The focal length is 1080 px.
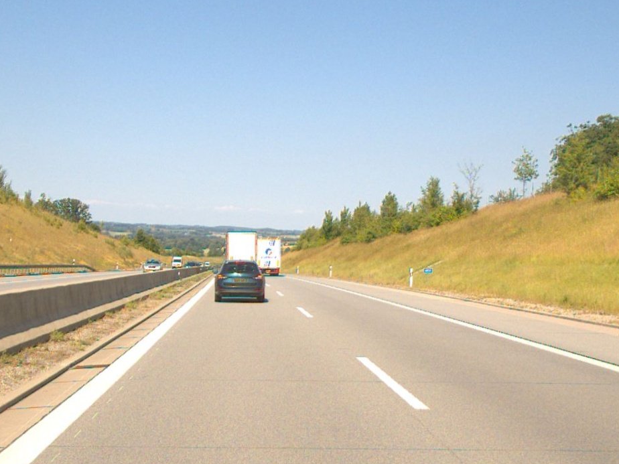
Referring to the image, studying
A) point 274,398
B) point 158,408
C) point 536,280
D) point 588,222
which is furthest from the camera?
point 588,222

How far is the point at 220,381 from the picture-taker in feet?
44.1

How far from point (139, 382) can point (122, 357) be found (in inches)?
133

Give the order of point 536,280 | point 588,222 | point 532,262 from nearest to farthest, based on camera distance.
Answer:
point 536,280 < point 532,262 < point 588,222

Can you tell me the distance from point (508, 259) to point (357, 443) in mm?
47173

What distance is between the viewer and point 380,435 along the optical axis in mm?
9529

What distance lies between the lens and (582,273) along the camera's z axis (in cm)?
4174

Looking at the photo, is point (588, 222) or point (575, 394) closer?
point (575, 394)

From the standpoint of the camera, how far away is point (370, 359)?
16777mm

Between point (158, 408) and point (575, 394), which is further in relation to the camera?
point (575, 394)

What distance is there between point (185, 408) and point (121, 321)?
14295 millimetres

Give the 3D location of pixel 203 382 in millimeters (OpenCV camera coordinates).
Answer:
(-1327, 1792, 13430)

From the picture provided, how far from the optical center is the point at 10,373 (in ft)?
44.6

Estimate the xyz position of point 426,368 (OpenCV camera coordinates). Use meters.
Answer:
(1.66, 1.86, 15.42)

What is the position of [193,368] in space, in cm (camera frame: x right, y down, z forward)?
(-162, 181, 1491)

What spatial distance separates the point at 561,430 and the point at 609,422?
0.74m

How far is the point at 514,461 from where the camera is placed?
830cm

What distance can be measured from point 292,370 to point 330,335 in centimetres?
711

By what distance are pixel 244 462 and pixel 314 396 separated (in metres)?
3.99

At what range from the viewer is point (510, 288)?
45619 millimetres

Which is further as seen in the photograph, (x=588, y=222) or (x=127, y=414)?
(x=588, y=222)

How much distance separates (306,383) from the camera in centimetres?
1344

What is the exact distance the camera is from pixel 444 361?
54.8ft
